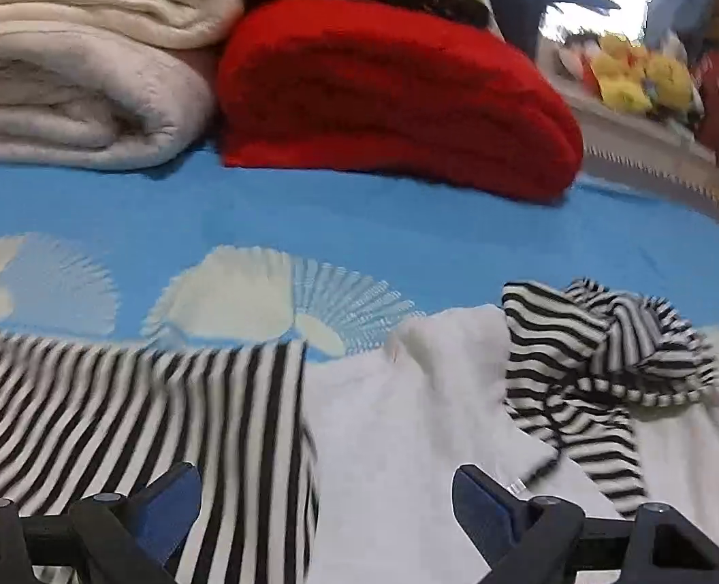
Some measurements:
Question: Distance between the spot at pixel (347, 421) and the spot at pixel (19, 63) please
Report lengths in cm.
Answer: 72.1 centimeters

Question: How far into the scene is the spot at pixel (251, 65), counting from the camera? Report lengths in cm.
Answer: 65.2 centimeters

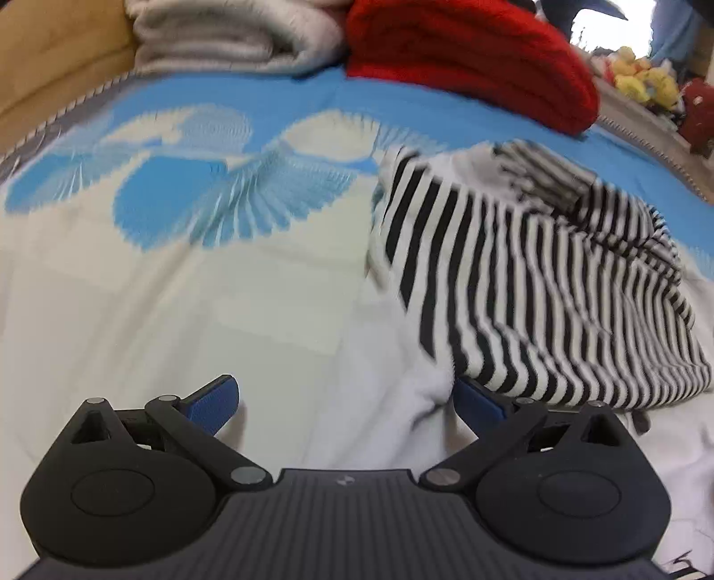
Question: Distance between the spot at pixel (168, 236) and the spot at pixel (205, 404) please
Report lengths in cm.
Answer: 20.1 centimeters

Question: How far into the scene is the spot at pixel (205, 404), counting from the camera? Report lengths in cm.
Answer: 10.7 centimeters

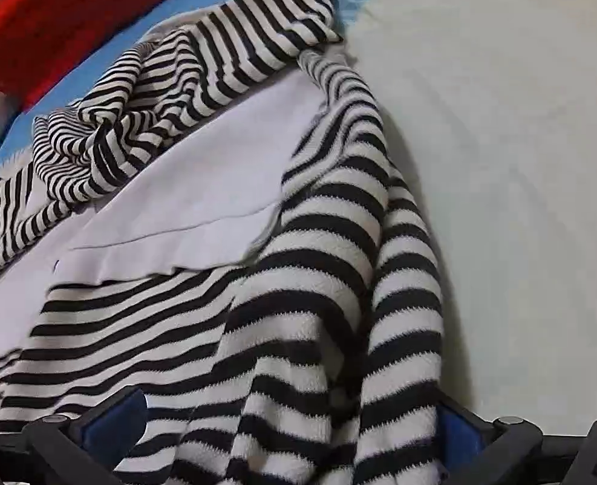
Question: Distance between the spot at pixel (588, 445) and the spot at pixel (388, 83) please
Report lengths in cm.
Answer: 28.7 centimeters

Question: How far into the scene is the spot at pixel (388, 83), counting from the camera? Report lengths in cm.
Answer: 31.2 centimeters

